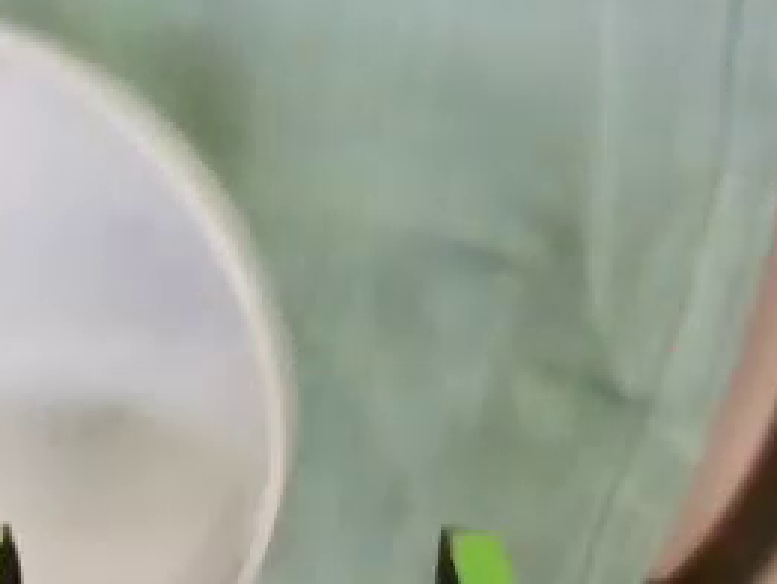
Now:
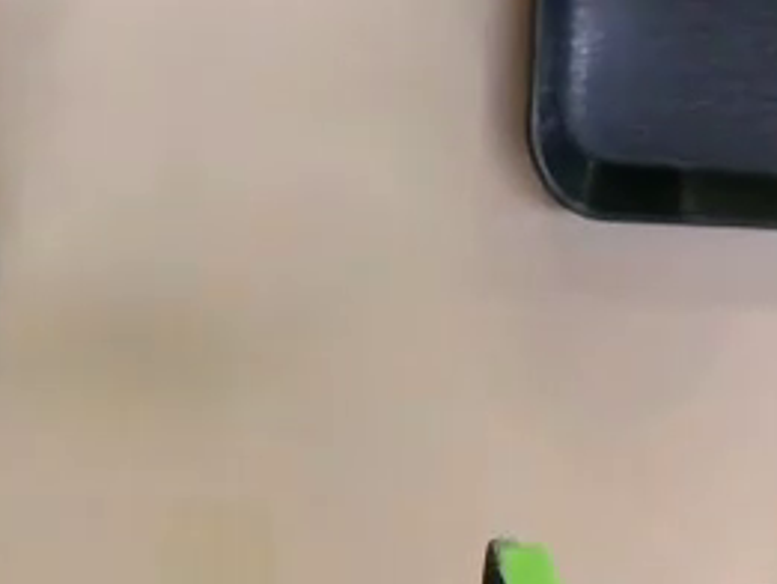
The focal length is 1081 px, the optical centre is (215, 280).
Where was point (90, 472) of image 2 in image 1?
out of view
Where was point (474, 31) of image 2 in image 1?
out of view
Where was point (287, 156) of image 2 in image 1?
out of view
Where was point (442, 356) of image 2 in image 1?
out of view
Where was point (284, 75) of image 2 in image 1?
out of view
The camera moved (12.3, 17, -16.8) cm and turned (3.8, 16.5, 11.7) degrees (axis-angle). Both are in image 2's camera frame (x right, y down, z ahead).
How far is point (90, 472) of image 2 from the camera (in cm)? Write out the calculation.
Same point in image 1: out of view, so can't triangulate
Estimated depth ≈ 40.4 cm
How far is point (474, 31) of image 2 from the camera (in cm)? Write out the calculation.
Same point in image 1: out of view, so can't triangulate
Estimated depth ≈ 37.6 cm
